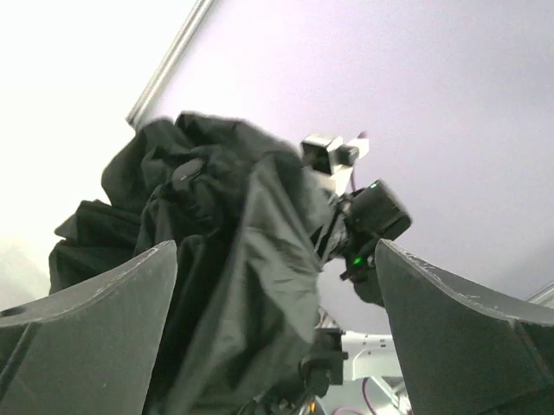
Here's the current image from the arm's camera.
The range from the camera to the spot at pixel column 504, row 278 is 28.3 in.
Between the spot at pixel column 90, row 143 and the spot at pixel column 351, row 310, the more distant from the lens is the spot at pixel column 351, row 310.
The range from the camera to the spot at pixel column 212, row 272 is 8.5 in.
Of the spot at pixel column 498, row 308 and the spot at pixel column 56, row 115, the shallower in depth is the spot at pixel column 498, row 308.
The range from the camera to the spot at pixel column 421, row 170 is 29.2 in.
